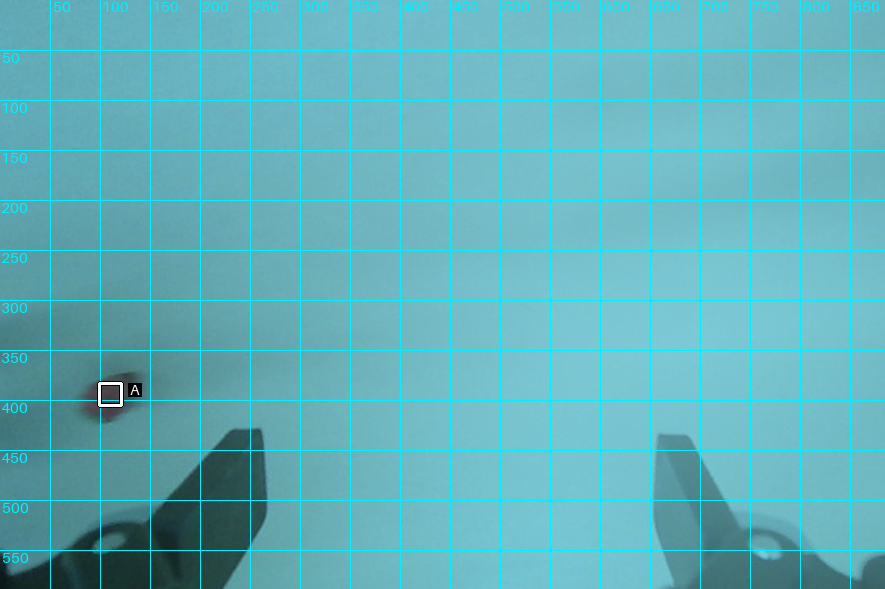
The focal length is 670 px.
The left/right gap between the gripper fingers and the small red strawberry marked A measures 271 mm to the left.
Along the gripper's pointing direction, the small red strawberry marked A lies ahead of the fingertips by 296 mm.
